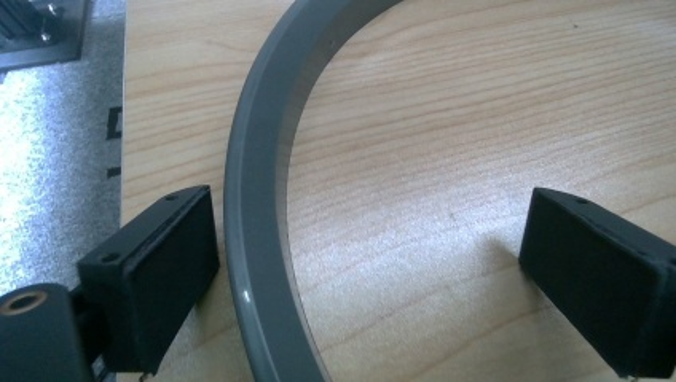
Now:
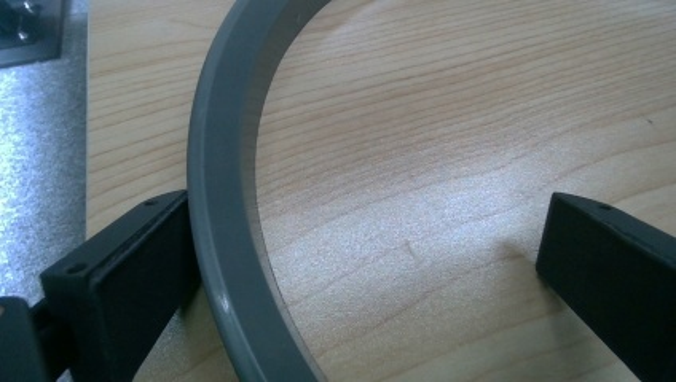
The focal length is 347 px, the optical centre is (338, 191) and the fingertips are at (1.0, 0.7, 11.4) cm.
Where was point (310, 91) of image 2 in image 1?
[345, 119]
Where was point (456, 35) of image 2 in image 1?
[496, 66]
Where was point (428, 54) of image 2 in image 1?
[466, 85]
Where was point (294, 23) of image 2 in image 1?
[327, 49]
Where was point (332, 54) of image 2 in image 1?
[368, 82]
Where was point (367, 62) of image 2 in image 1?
[404, 92]
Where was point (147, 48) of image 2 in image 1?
[183, 69]
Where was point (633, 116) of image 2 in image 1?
out of view
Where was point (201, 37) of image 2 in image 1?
[237, 59]
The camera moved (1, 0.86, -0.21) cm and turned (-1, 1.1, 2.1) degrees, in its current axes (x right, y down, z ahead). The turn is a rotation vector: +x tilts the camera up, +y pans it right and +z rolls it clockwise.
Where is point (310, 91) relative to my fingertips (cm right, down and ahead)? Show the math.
Same point in image 1: (345, 119)
Lens distortion: small
Corrected for the turn = (345, 119) rotated by (1, -1.1, -2.1) degrees = (336, 113)
Parallax in x = 336 - 310 = 26 px
Pixels from centre = 336 - 338 = -2 px
Depth = (focal length * move right - pixels from centre * move ahead) / parallax = (347 * 1 - (-2) * (-0.21)) / 26 = (347 - 0.42) / 26 = 346.58 / 26 = 13.3 cm
Right of the camera = (x - centre x) * depth / focal length = (310 - 338) * 13.3 / 347 = -1.1 cm
Down from the camera = (y - centre y) * depth / focal length = (91 - 191) * 13.3 / 347 = -3.8 cm
Offset = (right, down, depth) - fingertips = (-1.1, -3.8, 13.3) - (1.0, 0.7, 11.4) = (-2.1, -4.5, 1.9) cm
Between the fingers? no
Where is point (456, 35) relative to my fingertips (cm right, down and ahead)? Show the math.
Same point in image 1: (496, 66)
Lens distortion: small
Corrected for the turn = (496, 66) rotated by (1, -1.1, -2.1) degrees = (484, 55)
Parallax in x = 484 - 456 = 28 px
Pixels from centre = 484 - 338 = 146 px
Depth = (focal length * move right - pixels from centre * move ahead) / parallax = (347 * 1 - 146 * (-0.21)) / 28 = (347 - (-30.66)) / 28 = 377.66 / 28 = 13.5 cm
Right of the camera = (x - centre x) * depth / focal length = (456 - 338) * 13.5 / 347 = 4.6 cm
Down from the camera = (y - centre y) * depth / focal length = (35 - 191) * 13.5 / 347 = -6.1 cm
Offset = (right, down, depth) - fingertips = (4.6, -6.1, 13.5) - (1.0, 0.7, 11.4) = (3.6, -6.8, 2.1) cm
Between the fingers? no
